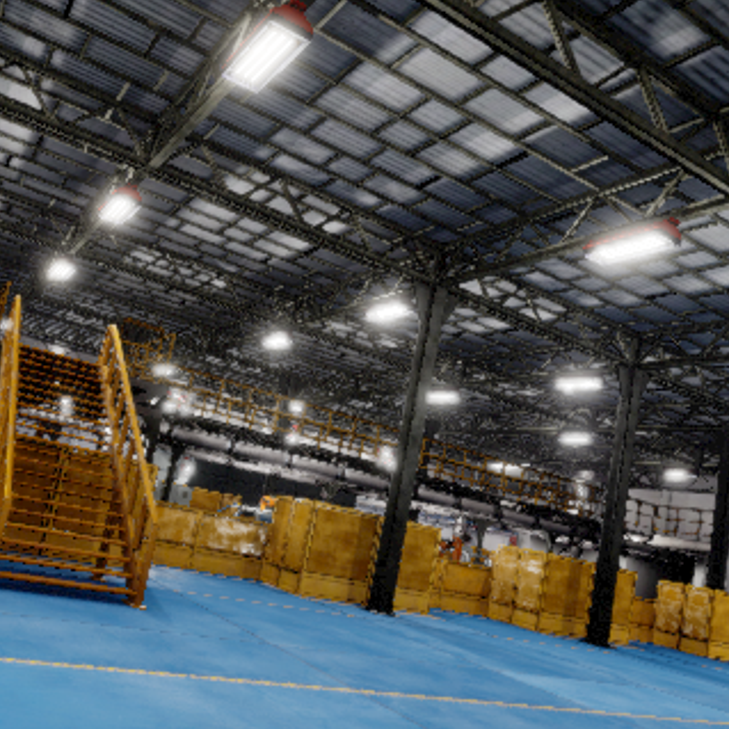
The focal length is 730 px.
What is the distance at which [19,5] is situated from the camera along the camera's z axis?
12197 millimetres

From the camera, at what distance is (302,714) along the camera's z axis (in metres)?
6.36

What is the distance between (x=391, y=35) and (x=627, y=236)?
551 centimetres

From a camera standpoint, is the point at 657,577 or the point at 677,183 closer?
the point at 677,183

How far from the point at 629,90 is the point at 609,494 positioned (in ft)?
42.3

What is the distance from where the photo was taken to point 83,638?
24.2ft

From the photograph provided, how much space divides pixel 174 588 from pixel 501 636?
27.2 ft

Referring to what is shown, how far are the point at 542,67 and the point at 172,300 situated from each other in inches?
827

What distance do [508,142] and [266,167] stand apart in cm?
532

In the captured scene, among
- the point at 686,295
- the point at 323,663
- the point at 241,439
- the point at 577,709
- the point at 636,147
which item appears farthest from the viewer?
the point at 241,439

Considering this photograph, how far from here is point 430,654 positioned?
11.8 metres

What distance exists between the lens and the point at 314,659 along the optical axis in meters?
9.15

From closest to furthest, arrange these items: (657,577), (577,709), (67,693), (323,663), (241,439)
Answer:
(67,693), (323,663), (577,709), (241,439), (657,577)

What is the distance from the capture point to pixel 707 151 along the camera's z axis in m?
13.3

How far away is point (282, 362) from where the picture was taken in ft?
118

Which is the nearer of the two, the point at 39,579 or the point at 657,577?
the point at 39,579

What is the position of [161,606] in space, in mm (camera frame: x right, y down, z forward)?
(-3139, 3717, 10667)

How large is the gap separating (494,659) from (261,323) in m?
19.1

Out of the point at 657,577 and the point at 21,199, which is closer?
the point at 21,199

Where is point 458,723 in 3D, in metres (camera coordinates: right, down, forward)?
(0.92, 3.68, 7.39)

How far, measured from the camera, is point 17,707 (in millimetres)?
4793

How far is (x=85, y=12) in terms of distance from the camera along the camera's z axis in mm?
12131

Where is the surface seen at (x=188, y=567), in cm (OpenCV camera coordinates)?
(-444, 510, 1752)
